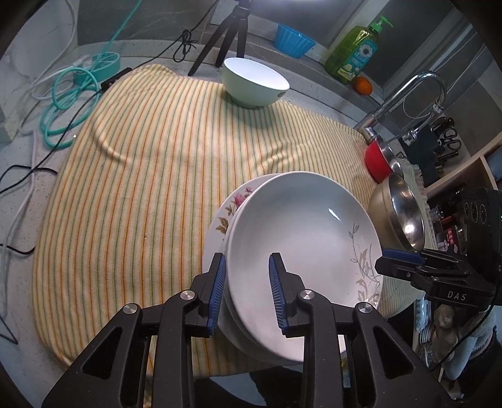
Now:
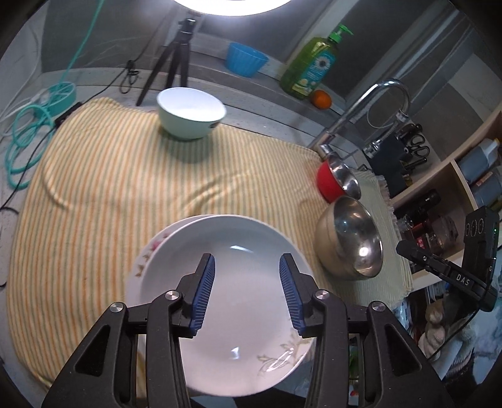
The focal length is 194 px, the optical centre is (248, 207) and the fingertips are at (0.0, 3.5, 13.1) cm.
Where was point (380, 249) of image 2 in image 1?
[422, 228]
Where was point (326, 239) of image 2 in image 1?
[383, 212]
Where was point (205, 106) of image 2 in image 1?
[269, 76]
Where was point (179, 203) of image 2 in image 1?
[252, 163]
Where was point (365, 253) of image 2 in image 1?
[410, 231]
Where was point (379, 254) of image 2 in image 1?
[421, 232]
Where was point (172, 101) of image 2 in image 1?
[238, 67]
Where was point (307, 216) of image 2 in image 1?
[360, 191]
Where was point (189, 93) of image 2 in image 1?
[251, 63]
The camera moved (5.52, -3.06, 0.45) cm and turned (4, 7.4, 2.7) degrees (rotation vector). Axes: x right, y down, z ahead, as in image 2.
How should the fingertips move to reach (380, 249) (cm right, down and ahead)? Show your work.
In image 1: (422, 228)
Lens distortion: too large to triangulate
Depth: about 27.0 cm
Right of the camera: about 22.7 cm
Down from the camera: about 7.1 cm
From the fingertips = (right, down, depth) - fingertips = (22.7, 7.1, 27.0) - (0.0, 3.5, 13.1) = (22.7, 3.6, 13.9) cm
Between the fingers? no
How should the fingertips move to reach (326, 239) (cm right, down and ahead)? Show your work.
In image 1: (383, 212)
Lens distortion: too large to triangulate
Depth: about 24.1 cm
Right of the camera: about 10.5 cm
Down from the camera: about 4.3 cm
From the fingertips = (right, down, depth) - fingertips = (10.5, 4.3, 24.1) - (0.0, 3.5, 13.1) = (10.5, 0.8, 11.0) cm
Between the fingers? no
